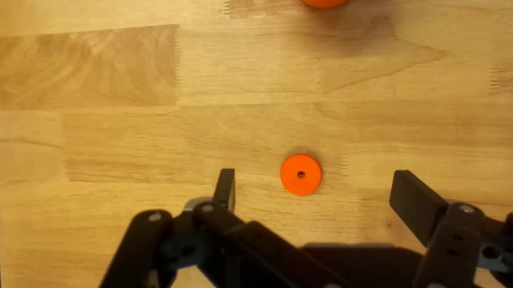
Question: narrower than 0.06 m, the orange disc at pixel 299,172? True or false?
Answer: true

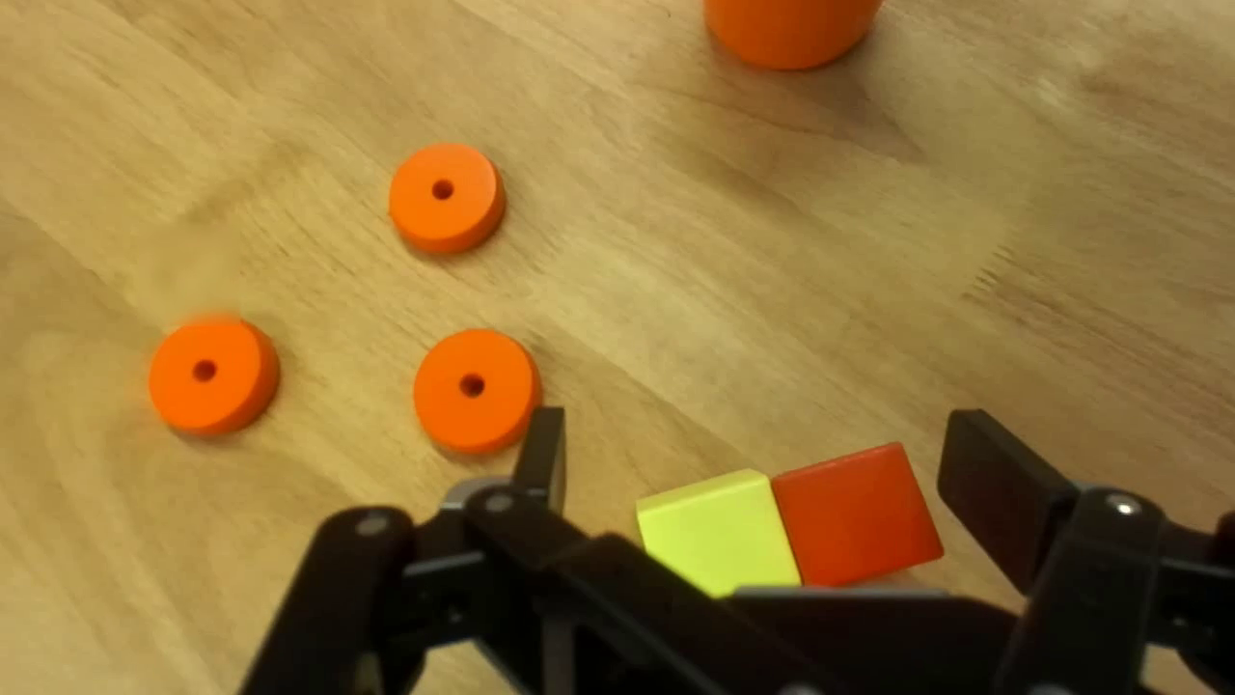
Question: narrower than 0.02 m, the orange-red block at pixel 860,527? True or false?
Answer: false

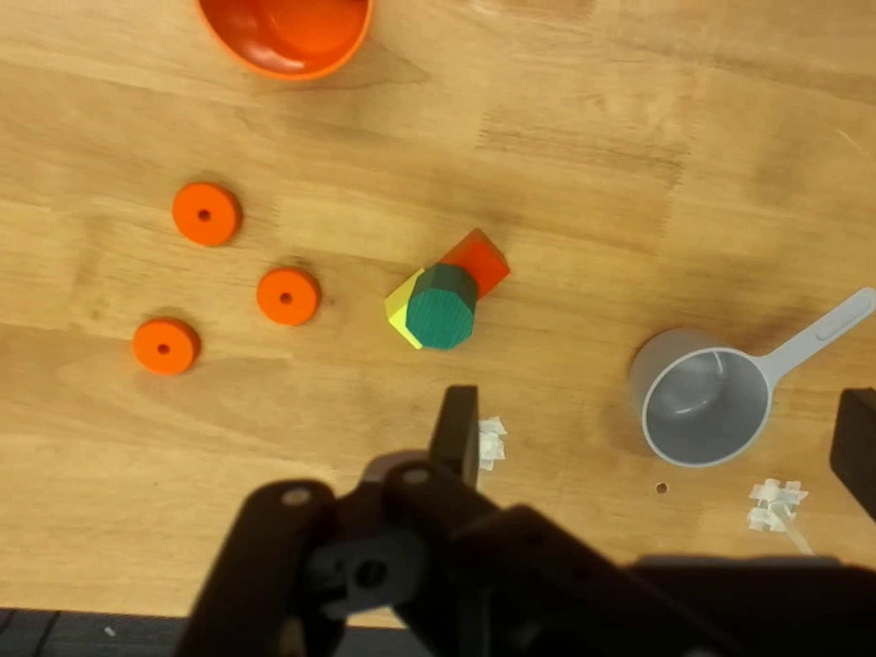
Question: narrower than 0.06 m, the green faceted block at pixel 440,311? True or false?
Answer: true

